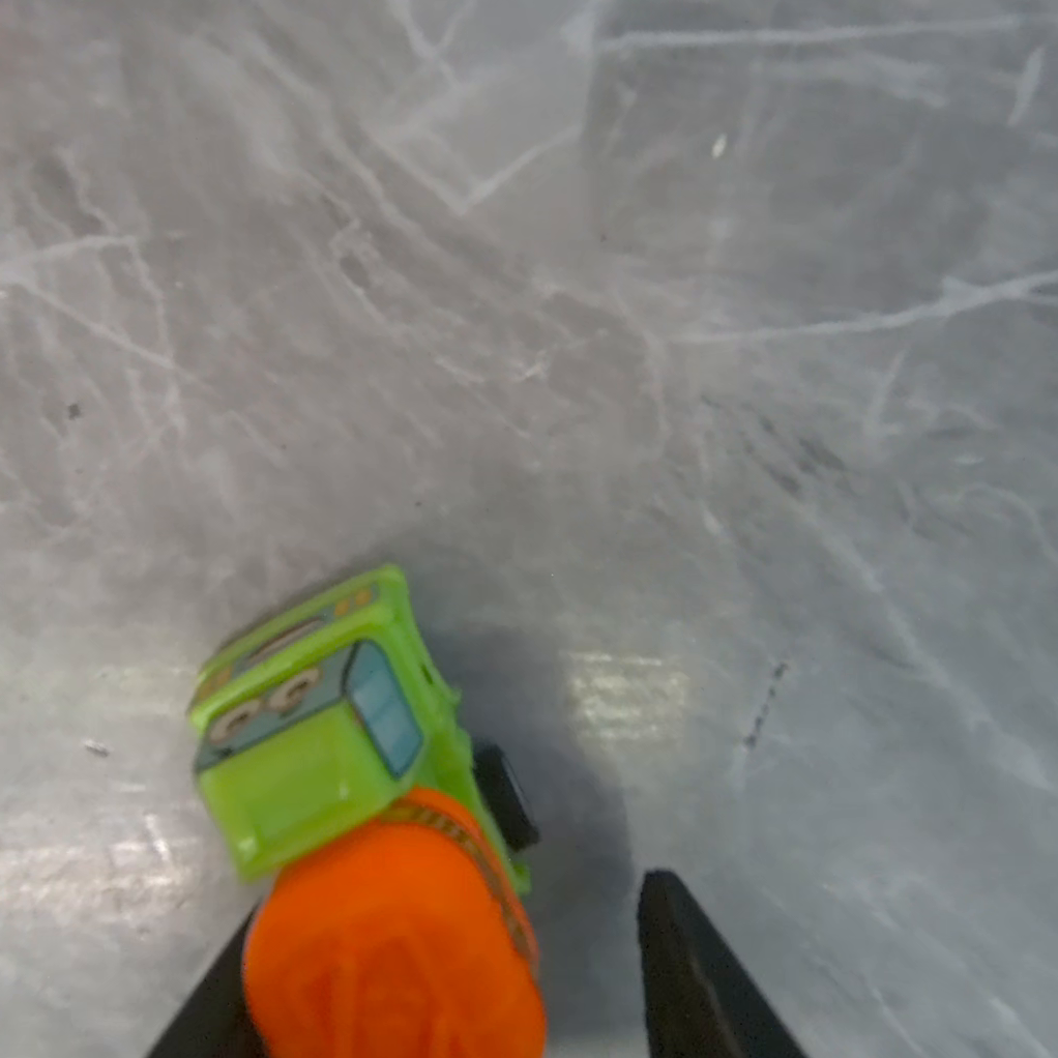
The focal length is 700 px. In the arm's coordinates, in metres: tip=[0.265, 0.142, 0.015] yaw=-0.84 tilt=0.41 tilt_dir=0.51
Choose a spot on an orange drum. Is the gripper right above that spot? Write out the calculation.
Orange drum: at (399, 976)
Going straight down, the gripper lands at: (468, 907)
Error right in the picture: about -0.008 m
Error up in the picture: about 0.013 m (measured in the arm's xy plane; from this camera angle, the point appears below the landing spot)
Picture right, in the arm's axes = (cos(yaw), sin(yaw)) = (cos(-0.84), sin(-0.84)) = (0.667, -0.745)
Picture up, in the arm's axes = (-sin(yaw), cos(yaw)) = (0.745, 0.667)
Move = error right * picture right + error up * picture up = -0.008 * (0.667, -0.745) + 0.013 * (0.745, 0.667) = (0.004, 0.015) m
Target = tip + move = (0.265, 0.142) + (0.004, 0.015) = (0.269, 0.157) m
Length of the move = sqrt(0.004^2 + 0.015^2) = 0.016 m
Lined up (within 0.02 m)? 0.016 < 0.02, so yes
